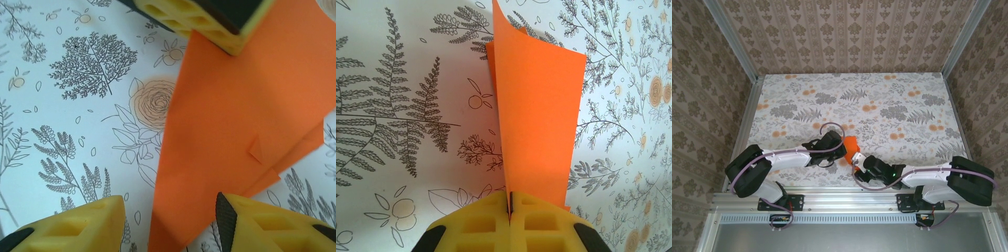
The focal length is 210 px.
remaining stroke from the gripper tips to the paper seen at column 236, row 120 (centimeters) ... 4
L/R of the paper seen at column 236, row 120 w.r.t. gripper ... right
